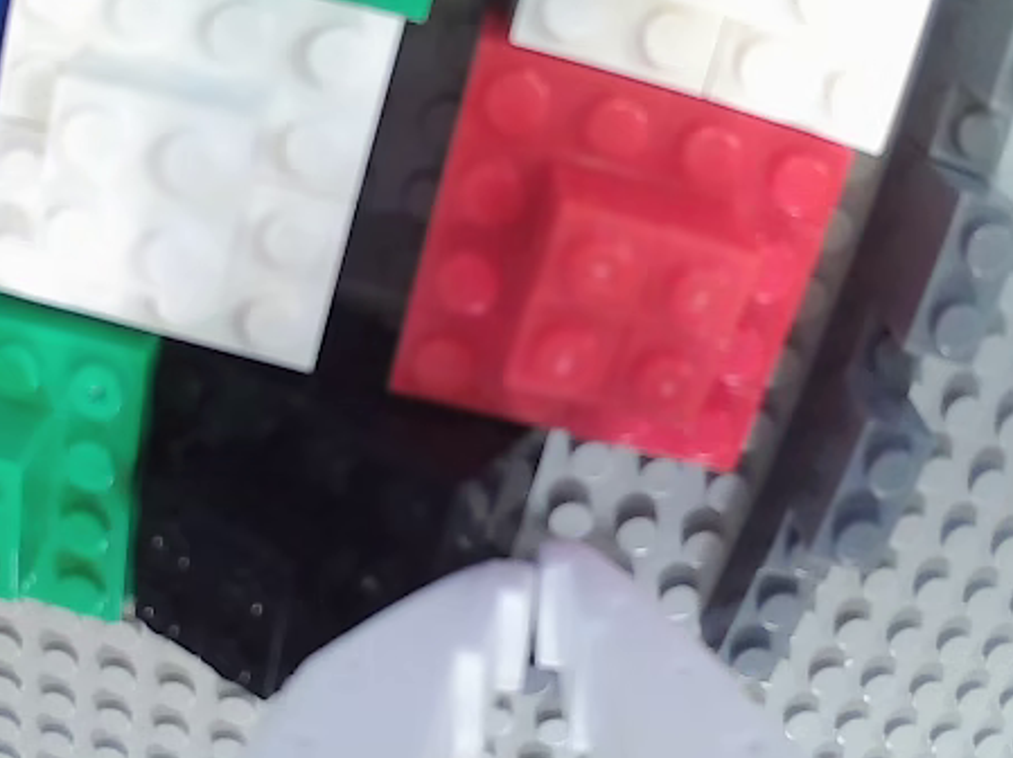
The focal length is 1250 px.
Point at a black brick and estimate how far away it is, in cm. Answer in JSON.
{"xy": [294, 524], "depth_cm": 11.1}
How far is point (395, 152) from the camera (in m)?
0.119
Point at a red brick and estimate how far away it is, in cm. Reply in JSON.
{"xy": [619, 276], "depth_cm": 9.0}
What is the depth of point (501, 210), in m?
0.098
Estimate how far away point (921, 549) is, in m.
0.136
